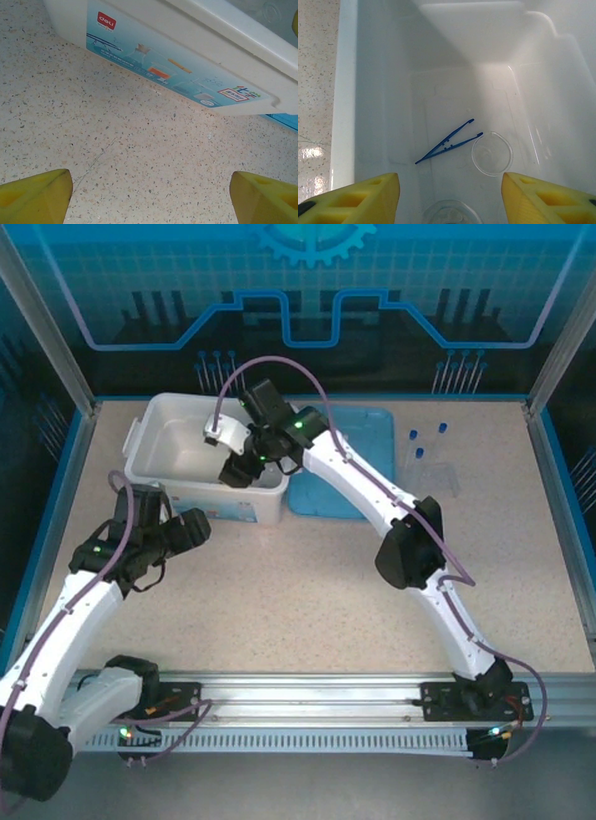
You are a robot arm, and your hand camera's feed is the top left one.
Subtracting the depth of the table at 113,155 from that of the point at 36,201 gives -6.7 inches.
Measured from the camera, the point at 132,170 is 9.6 inches away.
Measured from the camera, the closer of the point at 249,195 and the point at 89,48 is the point at 249,195.
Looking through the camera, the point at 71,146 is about 8.8 inches away.
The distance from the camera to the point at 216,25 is 4.3 inches.
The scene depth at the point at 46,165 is 8.3 inches.
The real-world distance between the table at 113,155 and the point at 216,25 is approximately 7.2 inches.
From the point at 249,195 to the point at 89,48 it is 8.2 inches.
